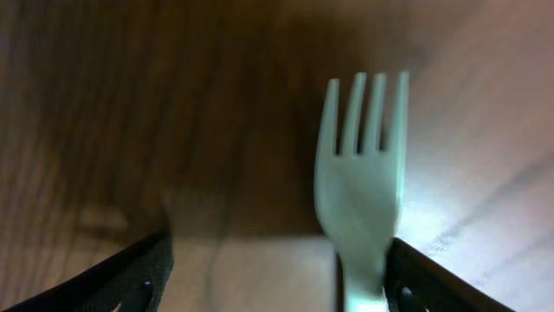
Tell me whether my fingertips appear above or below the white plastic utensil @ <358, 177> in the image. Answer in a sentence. The fingertips appear below the white plastic utensil @ <358, 177> in the image.
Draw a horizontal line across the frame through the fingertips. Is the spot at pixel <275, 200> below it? No.
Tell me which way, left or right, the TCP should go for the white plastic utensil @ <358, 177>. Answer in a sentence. To reach the white plastic utensil @ <358, 177>, the hand has to go right.
